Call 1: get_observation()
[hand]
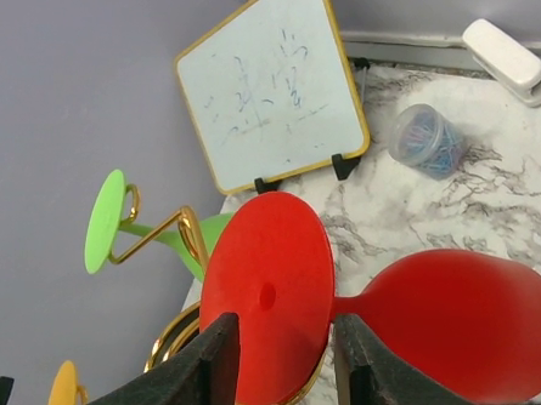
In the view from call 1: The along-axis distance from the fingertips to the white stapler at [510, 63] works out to 313 millimeters.
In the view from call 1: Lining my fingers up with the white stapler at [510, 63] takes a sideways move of 187 millimeters right.
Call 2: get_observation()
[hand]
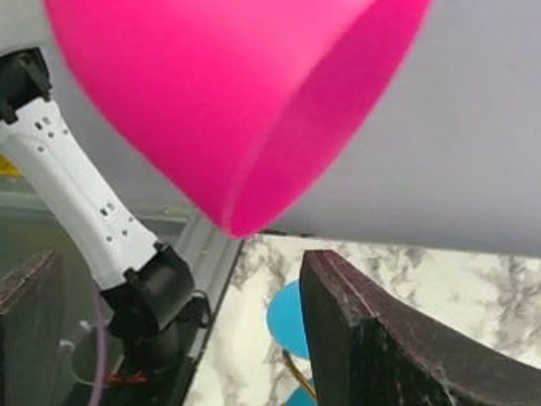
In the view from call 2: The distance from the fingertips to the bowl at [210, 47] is 49 millimeters.
